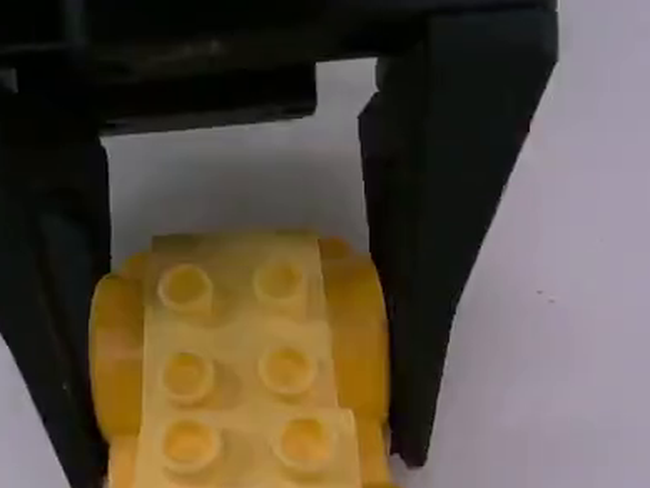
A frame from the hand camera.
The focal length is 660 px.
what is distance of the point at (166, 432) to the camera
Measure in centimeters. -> Roughly 9.1 cm
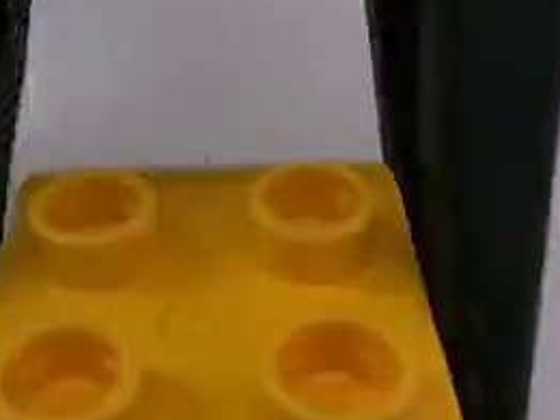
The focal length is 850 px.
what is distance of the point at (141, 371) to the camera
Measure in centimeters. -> Roughly 7.1 cm
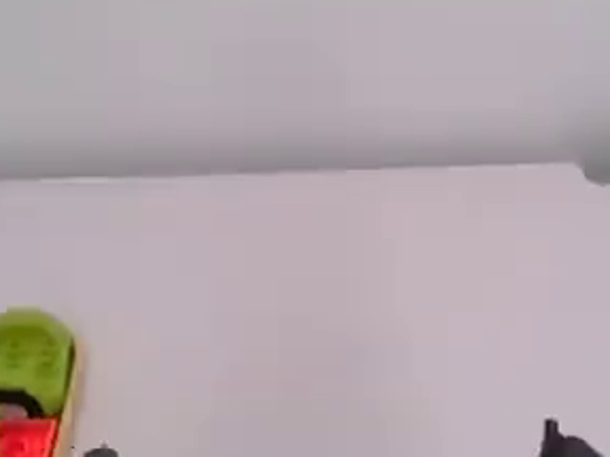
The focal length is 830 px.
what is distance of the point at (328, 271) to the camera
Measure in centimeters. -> Roughly 49.5 cm
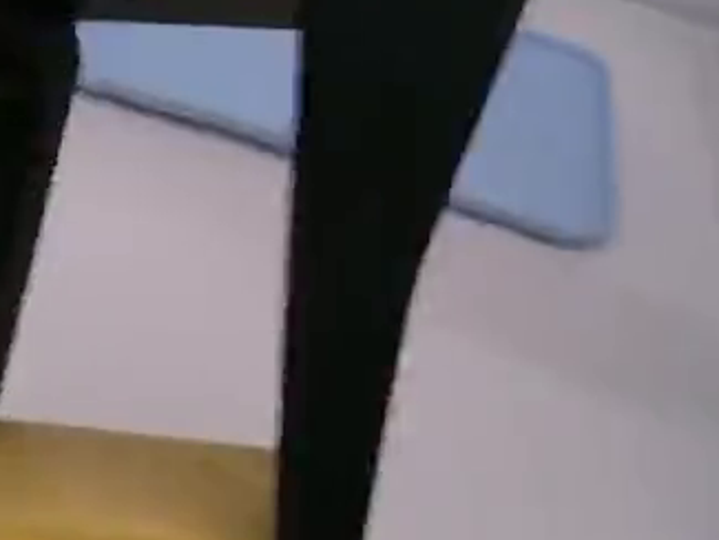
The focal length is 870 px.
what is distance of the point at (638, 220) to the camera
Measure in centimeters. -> Roughly 59.1 cm
